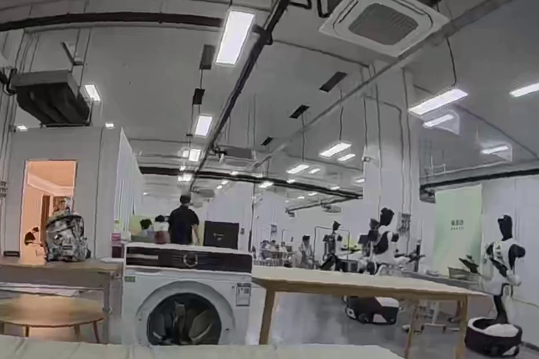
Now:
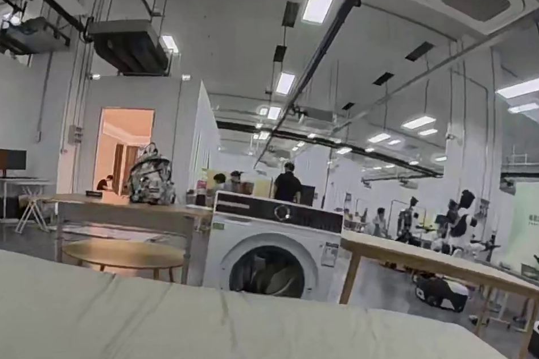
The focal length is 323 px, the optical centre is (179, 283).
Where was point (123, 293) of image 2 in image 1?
[30, 358]
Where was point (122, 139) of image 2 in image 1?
[47, 190]
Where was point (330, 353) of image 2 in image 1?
out of view
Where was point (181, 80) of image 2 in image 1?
[103, 128]
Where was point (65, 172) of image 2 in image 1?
out of view
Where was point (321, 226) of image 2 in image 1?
[231, 268]
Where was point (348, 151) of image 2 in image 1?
[270, 184]
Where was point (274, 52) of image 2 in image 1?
[192, 95]
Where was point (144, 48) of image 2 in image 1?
[64, 99]
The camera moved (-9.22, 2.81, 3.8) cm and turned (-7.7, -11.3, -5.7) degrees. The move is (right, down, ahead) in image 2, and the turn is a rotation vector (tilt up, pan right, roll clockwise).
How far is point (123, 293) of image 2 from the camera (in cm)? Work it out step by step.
Match in image 1: (30, 358)
Lens distortion: too large to triangulate
Depth by eye ≈ 77.8 cm
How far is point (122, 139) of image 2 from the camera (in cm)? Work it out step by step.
Match in image 1: (47, 190)
Lens distortion: too large to triangulate
Depth by eye ≈ 682.3 cm
